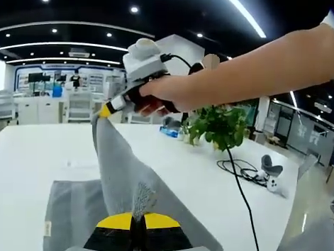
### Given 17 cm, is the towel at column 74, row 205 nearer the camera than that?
No

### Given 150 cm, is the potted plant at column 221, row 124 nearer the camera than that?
Yes

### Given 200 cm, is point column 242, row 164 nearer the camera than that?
Yes

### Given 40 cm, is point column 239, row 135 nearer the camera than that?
No

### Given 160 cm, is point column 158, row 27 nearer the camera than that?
No

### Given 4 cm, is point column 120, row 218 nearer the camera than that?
No

